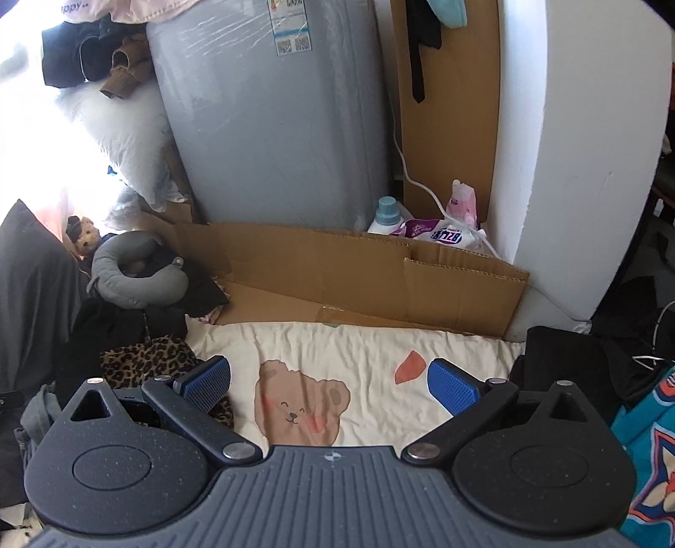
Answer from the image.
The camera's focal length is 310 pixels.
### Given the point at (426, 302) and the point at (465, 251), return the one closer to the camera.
point at (465, 251)

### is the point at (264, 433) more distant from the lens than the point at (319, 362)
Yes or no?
No

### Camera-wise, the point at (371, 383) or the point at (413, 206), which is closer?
point at (371, 383)

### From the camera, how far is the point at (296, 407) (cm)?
56.4

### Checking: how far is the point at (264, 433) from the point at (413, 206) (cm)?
62.3

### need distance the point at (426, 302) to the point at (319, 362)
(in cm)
25.4

